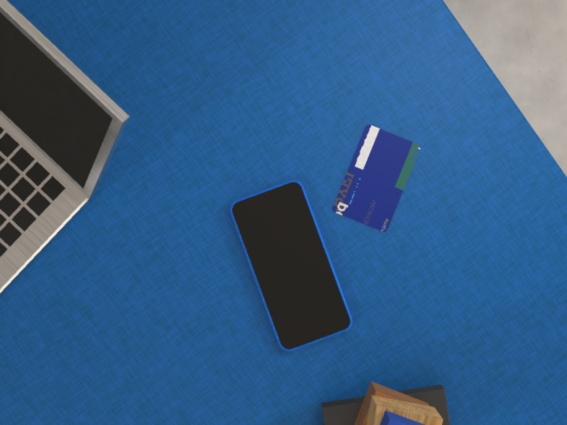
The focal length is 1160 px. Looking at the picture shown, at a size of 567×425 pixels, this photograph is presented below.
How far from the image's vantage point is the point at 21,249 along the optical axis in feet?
3.43

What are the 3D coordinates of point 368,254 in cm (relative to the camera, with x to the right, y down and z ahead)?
(7.8, 3.8, 105.7)

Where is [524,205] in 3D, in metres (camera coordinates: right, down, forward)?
(0.219, -0.006, 1.057)

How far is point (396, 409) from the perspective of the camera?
3.043ft

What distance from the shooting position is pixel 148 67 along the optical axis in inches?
41.56

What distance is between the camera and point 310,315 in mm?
1050

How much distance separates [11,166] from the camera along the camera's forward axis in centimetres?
104.4

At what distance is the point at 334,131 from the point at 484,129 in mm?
137

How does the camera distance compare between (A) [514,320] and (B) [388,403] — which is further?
(A) [514,320]

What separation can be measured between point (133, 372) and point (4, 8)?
0.36 metres

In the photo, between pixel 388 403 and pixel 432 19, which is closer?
pixel 388 403

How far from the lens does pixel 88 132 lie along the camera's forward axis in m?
0.93

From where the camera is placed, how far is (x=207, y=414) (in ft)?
3.47

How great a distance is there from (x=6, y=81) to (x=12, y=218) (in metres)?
0.14

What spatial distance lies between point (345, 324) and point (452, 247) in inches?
4.72

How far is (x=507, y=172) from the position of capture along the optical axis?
3.466 feet
